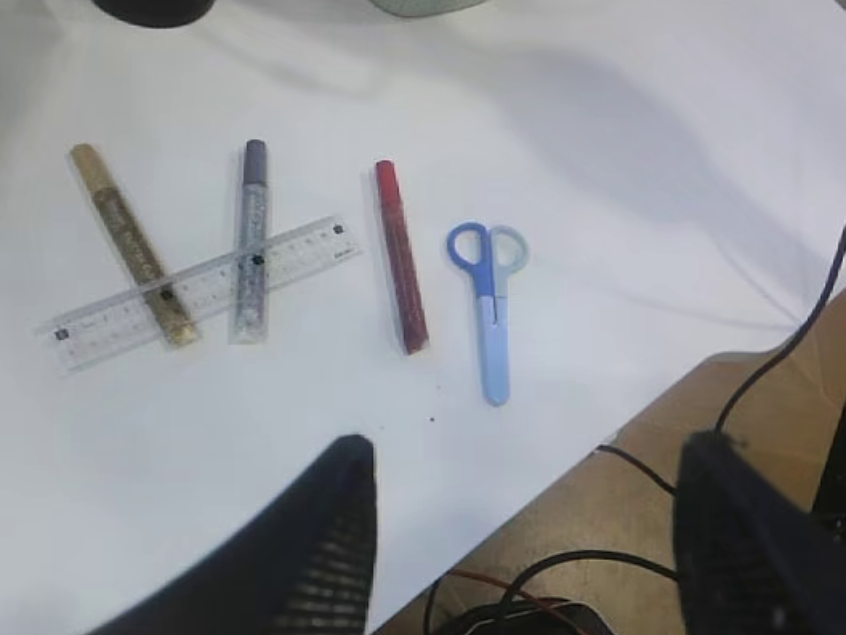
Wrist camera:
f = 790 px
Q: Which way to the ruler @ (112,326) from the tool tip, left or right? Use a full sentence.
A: Relative to my fingers, the ruler @ (112,326) is on my left.
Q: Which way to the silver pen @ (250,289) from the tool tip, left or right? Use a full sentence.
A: Relative to my fingers, the silver pen @ (250,289) is on my left.
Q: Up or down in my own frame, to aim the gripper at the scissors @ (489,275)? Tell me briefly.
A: It's down.
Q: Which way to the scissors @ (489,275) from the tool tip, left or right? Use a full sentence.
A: Relative to my fingers, the scissors @ (489,275) is on my left.
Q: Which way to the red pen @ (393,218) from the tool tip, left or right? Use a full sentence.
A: Relative to my fingers, the red pen @ (393,218) is on my left.
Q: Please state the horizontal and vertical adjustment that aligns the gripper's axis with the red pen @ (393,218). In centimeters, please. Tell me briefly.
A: Move 7.9 centimeters left and 6.4 centimeters down.
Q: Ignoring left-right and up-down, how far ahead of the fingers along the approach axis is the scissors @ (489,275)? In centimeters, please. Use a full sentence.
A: To be level with the scissors @ (489,275), the gripper must still advance 35.7 centimeters.
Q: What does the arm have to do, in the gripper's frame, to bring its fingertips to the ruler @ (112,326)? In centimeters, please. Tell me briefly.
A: It's 20.6 centimeters left, 9.2 centimeters down and 26.2 centimeters forward.
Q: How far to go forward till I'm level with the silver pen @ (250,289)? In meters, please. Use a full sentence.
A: In the gripper's forward direction, the gap from the tips to the silver pen @ (250,289) measures 0.292 meters.
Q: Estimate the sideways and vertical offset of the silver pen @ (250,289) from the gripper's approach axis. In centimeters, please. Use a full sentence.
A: It's 14.6 centimeters left and 8.4 centimeters down in the gripper's frame.
